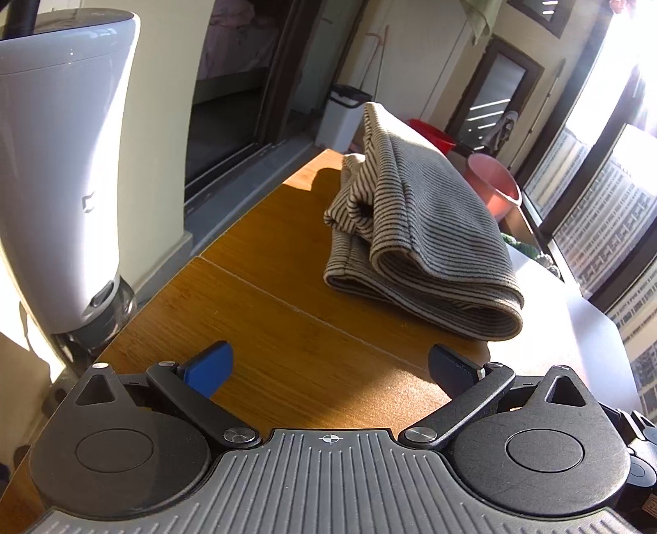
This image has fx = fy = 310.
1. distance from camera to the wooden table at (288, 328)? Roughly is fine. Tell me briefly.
From the viewpoint of this photo, the wooden table at (288, 328) is 18 cm away.
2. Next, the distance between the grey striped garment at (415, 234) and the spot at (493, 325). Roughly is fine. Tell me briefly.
Straight-line distance, the grey striped garment at (415, 234) to the spot at (493, 325): 12 cm.
